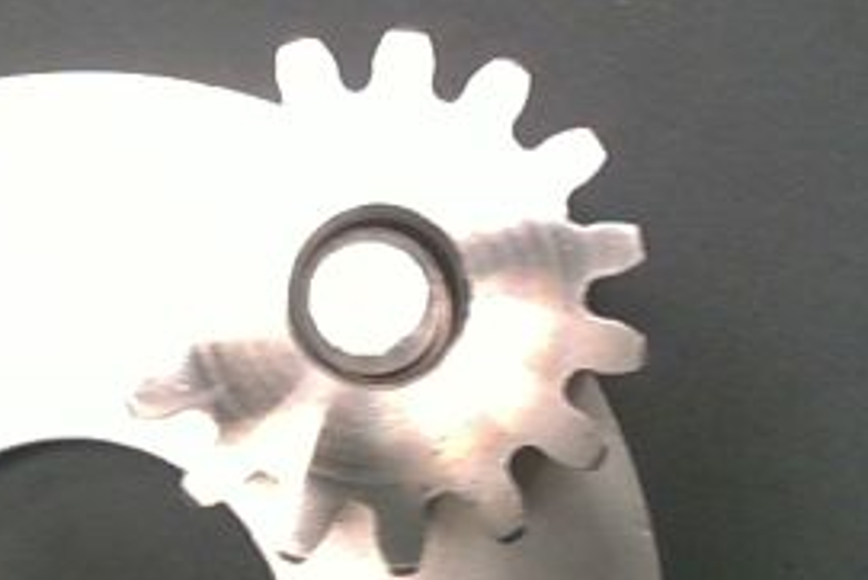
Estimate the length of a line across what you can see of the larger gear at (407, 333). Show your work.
True size ≈ 4.8 cm
Opposite edges: (320, 543), (518, 67)
Size in the image = √((518 - 320)² + (543 - 67)²) = 516 px
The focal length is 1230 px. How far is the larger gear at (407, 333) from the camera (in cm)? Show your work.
Distance = focal length × true size / size in the image = 1230 × 4.8 / 516 = 11.4 cm
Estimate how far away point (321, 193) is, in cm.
11.4
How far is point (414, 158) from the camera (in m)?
0.11
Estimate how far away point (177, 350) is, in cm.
11.5
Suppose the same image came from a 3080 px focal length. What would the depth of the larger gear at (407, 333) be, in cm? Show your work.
Distance = focal length × true size / size in the image = 3080 × 4.8 / 516 = 28.7 cm
